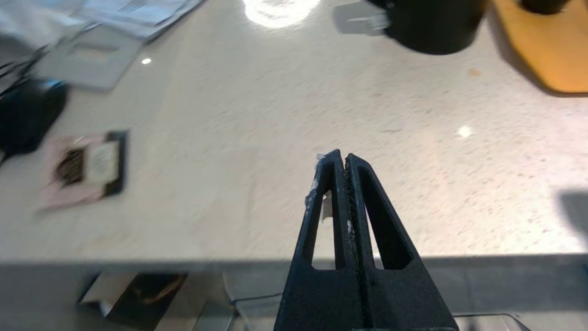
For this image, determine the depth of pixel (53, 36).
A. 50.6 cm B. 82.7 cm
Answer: A
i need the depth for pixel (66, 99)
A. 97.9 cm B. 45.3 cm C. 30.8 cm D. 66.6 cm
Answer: B
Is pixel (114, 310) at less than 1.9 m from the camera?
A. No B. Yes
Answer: B
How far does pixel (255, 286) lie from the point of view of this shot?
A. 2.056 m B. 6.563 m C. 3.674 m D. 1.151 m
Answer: D
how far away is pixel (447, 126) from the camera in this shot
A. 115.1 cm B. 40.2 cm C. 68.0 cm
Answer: B
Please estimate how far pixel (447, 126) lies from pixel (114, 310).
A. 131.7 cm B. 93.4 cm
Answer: B
